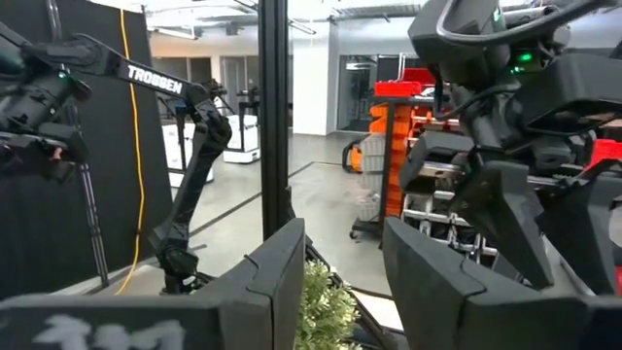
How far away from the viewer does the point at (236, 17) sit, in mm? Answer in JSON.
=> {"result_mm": 5090}
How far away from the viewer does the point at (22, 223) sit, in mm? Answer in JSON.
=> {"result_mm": 1729}
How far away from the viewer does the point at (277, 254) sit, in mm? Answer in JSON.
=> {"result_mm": 76}
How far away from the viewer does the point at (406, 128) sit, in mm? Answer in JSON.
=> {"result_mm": 2306}
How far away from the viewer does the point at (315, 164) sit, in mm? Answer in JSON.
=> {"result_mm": 5002}
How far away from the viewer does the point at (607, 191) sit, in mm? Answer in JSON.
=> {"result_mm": 207}
